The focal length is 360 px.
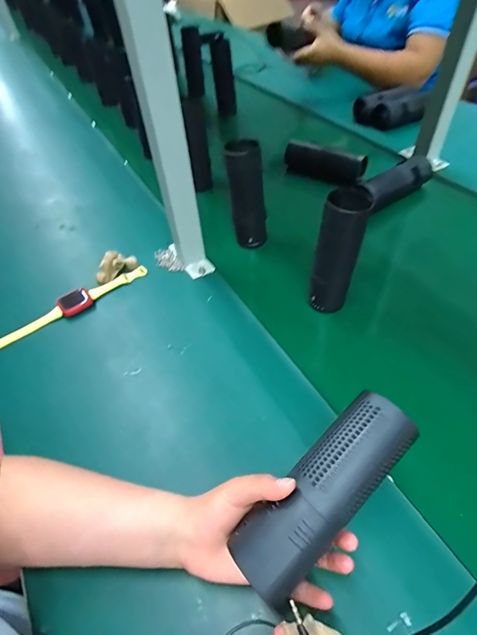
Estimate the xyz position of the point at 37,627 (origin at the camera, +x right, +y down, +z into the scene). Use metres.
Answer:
(-0.172, 0.266, 0.312)

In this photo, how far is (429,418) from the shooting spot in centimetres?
75.4

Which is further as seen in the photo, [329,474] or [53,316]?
[53,316]

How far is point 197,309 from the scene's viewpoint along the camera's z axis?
1.726ft

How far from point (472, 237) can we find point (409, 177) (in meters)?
0.190

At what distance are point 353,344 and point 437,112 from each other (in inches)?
18.72

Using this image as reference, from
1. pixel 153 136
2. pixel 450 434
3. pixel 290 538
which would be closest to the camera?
pixel 290 538

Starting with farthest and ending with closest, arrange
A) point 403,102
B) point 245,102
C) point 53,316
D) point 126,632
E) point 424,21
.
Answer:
point 245,102 > point 424,21 > point 403,102 > point 53,316 > point 126,632

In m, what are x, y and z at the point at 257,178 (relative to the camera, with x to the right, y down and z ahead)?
(0.030, -0.214, 0.560)

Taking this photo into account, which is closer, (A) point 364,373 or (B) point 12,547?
(B) point 12,547

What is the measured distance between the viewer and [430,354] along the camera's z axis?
0.782 meters

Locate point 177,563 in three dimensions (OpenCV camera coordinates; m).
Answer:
(-0.050, 0.199, 0.293)

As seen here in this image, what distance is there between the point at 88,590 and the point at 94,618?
22 mm

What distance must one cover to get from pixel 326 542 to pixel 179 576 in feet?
0.500

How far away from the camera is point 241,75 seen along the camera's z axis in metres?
1.215

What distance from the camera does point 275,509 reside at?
26.5cm

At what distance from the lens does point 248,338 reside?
0.521 meters

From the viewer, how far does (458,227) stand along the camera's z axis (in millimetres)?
732

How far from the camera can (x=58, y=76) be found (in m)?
1.484

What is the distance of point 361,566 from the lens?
32.8 centimetres

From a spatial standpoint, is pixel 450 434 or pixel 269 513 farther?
pixel 450 434

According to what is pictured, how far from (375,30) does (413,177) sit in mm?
759

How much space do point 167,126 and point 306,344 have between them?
49.8 cm
